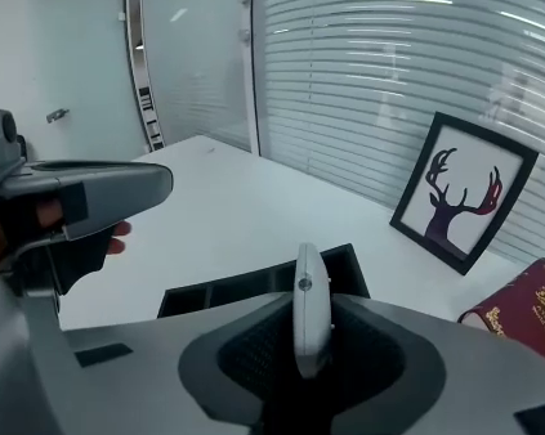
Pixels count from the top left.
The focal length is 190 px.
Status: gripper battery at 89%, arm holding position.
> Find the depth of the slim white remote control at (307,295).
3.8 inches.
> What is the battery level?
89%
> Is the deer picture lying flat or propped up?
Propped up
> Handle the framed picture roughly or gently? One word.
Gently
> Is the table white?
Yes, it's white.
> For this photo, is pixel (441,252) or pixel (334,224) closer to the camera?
Pixel (441,252).
